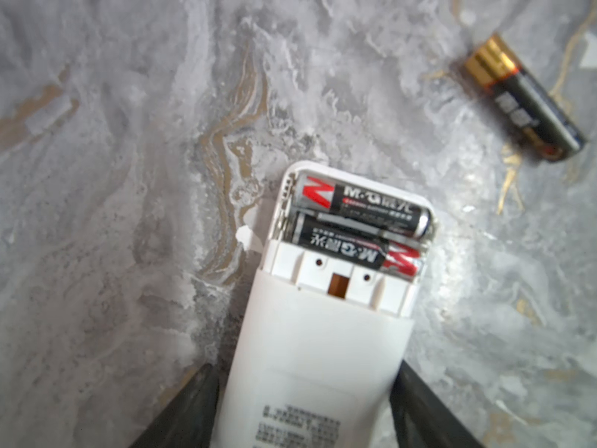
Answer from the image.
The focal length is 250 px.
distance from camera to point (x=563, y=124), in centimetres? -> About 7.6 cm.
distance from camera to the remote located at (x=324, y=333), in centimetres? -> About 7.5 cm.
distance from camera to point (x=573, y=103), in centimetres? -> About 8.4 cm.
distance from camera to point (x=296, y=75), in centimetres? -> About 8.8 cm.
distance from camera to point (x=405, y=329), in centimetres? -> About 7.6 cm.
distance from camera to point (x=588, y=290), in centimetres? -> About 8.8 cm.
